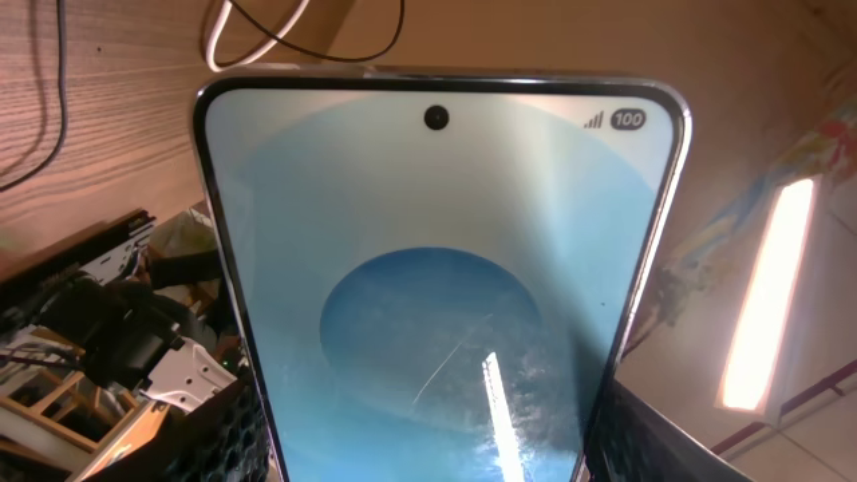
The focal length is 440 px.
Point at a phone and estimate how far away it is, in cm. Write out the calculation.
Pixel: (438, 205)
Edge pixels: (226, 277), (644, 277)
Apparent size = 644 − 226 = 418 px
True size ≈ 7.0 cm
Depth = focal length × true size / apparent size = 440 × 7.0 / 418 = 7.4 cm
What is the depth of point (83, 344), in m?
0.446
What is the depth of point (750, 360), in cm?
167.2
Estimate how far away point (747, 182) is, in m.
0.804
